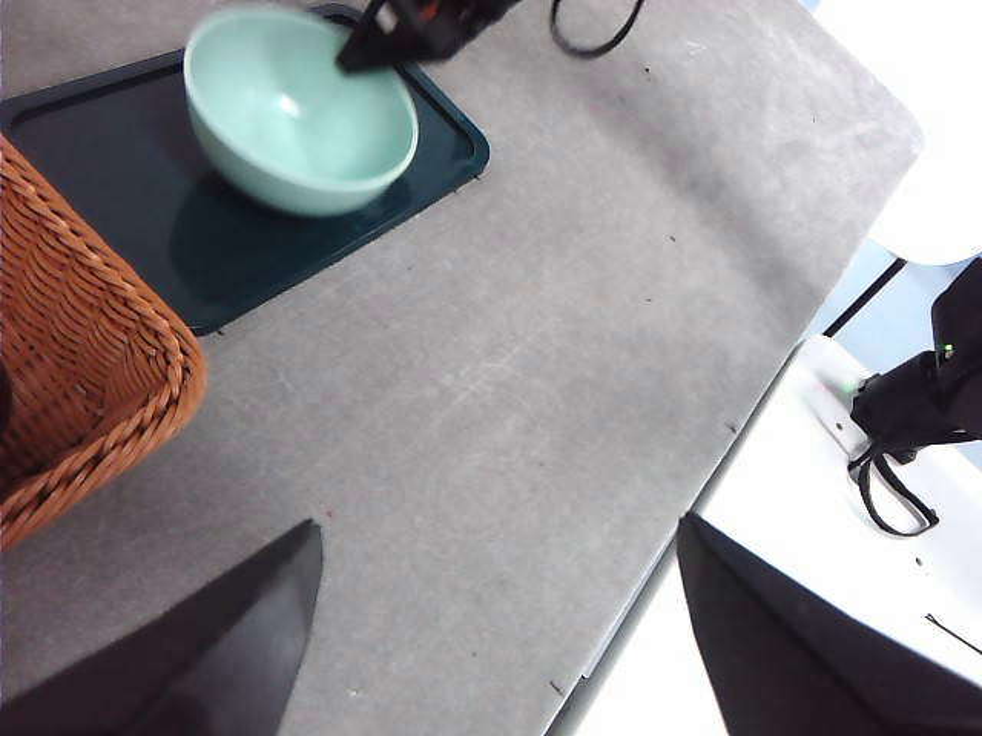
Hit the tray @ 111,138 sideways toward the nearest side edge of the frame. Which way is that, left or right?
Left.

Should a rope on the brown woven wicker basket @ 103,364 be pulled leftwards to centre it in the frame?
No.

